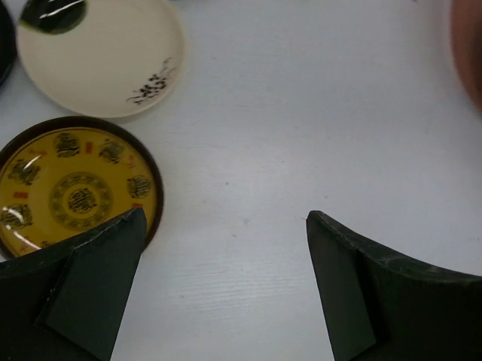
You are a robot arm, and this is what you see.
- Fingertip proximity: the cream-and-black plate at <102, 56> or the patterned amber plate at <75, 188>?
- The patterned amber plate.
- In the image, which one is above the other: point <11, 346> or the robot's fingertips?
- The robot's fingertips.
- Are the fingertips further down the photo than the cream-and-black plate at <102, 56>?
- Yes.
